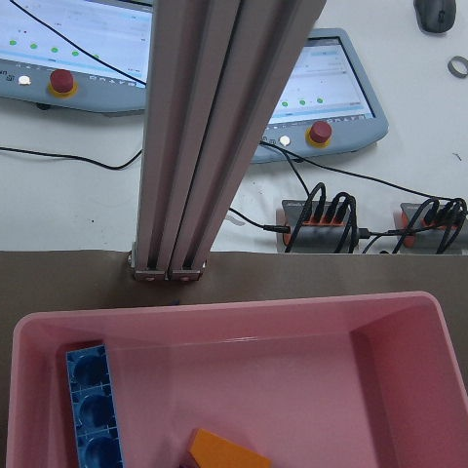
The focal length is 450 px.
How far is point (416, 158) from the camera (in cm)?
70.7
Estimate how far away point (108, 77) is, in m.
0.625
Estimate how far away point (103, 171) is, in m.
0.600
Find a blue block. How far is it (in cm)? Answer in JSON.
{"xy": [98, 450], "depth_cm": 34.3}
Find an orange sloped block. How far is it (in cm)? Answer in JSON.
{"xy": [212, 450], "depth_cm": 35.4}
